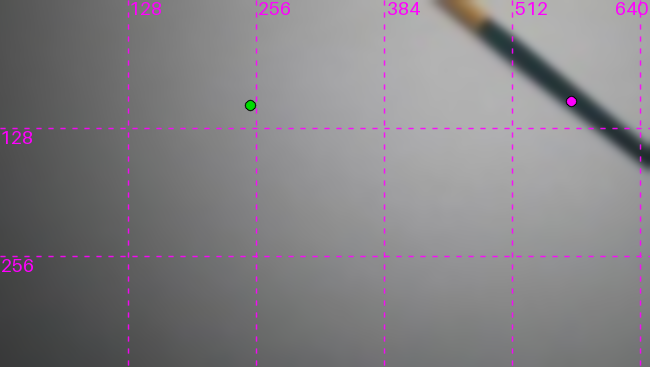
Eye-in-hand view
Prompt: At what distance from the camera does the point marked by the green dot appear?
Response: About 11.2 in.

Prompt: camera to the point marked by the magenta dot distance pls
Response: About 12.4 in.

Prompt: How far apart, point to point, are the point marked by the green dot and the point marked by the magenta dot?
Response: That's roughly 4.8 in.

